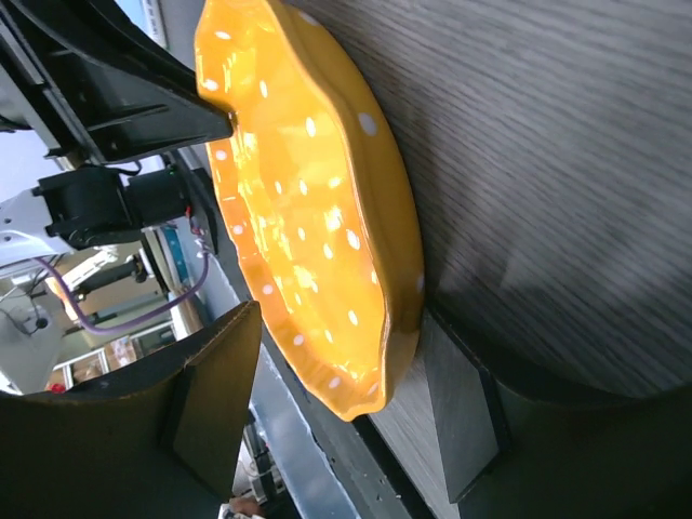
end effector to the orange plate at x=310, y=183 axial	5.7 centimeters.
sideways offset of the orange plate from fingertips	Left by 1.3 centimeters.
